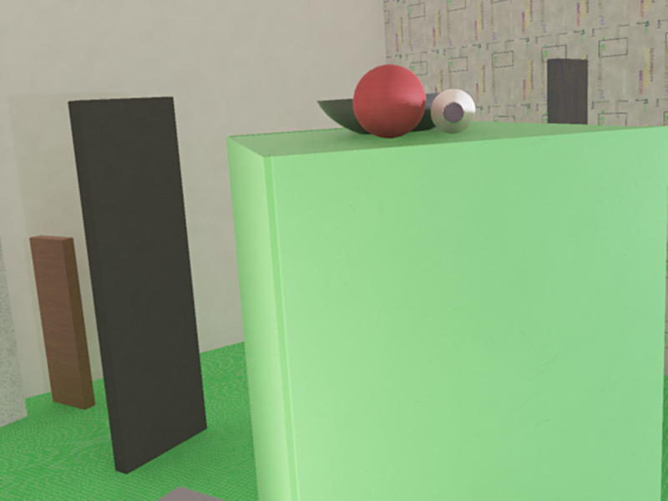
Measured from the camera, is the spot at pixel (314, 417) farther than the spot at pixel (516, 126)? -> nope
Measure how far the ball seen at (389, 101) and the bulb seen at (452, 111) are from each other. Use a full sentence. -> The bulb seen at (452, 111) lies at a distance from the ball seen at (389, 101) of about 1.5 in.
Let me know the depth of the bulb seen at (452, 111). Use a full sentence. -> The bulb seen at (452, 111) lies at roughly 16.9 in from the camera.
